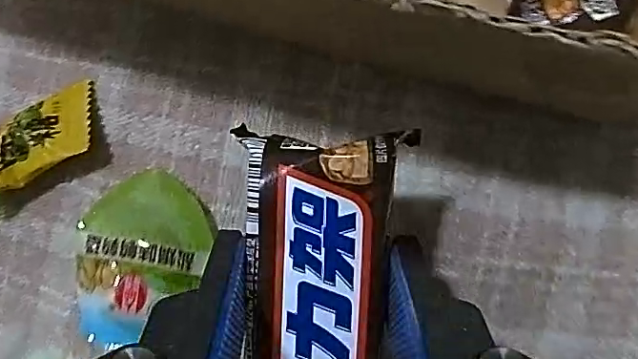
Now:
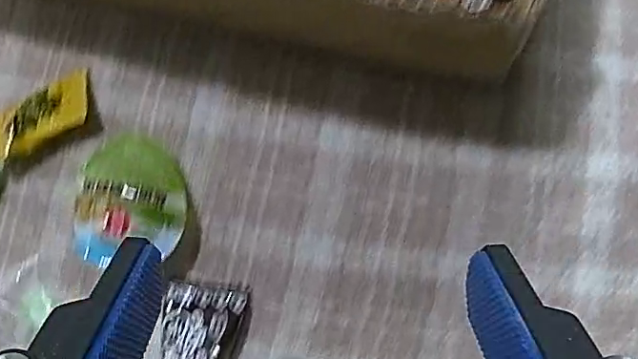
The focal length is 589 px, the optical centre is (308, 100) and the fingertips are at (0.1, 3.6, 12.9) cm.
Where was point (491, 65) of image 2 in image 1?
[631, 105]
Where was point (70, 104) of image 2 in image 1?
[69, 125]
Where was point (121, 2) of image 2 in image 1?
out of view
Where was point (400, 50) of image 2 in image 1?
[507, 76]
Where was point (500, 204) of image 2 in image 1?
[612, 270]
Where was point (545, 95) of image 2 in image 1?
out of view
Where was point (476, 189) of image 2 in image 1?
[586, 251]
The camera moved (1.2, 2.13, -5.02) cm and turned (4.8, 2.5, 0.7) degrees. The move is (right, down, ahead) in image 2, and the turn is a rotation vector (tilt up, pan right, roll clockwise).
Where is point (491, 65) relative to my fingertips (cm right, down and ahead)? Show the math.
Match in image 1: (631, 105)
Lens distortion: too large to triangulate
Depth by eye ~ 17.6 cm
Right of the camera ~ 5.7 cm
Down from the camera ~ -1.1 cm
From the fingertips = (right, down, depth) - fingertips = (5.7, -1.1, 17.6) - (0.1, 3.6, 12.9) = (5.6, -4.7, 4.7) cm
If I closed now, would that point be between the fingertips? no
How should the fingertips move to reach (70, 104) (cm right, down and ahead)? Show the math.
Match in image 1: (69, 125)
Lens distortion: noticeable, but triangulation still works here
With the camera's turn undone = (69, 125) rotated by (-4.8, -2.5, -0.7) degrees = (37, 179)
Disparity in y = 179 - 104 = 75 px
Pixels from centre = 179 - 100 = 79 px
Depth = (focal length * move down - pixels from centre * move ahead) / disparity = (589 * 2.13 - 79 * (-5.02)) / 75 = (1254.57 - (-396.58)) / 75 = 1651.15 / 75 = 22.0 cm
Right of the camera ~ -9.5 cm
Down from the camera ~ 0.1 cm
From the fingertips = (right, down, depth) - fingertips = (-9.5, 0.1, 22.0) - (0.1, 3.6, 12.9) = (-9.6, -3.5, 9.1) cm
If I closed now, would that point be between the fingertips? no
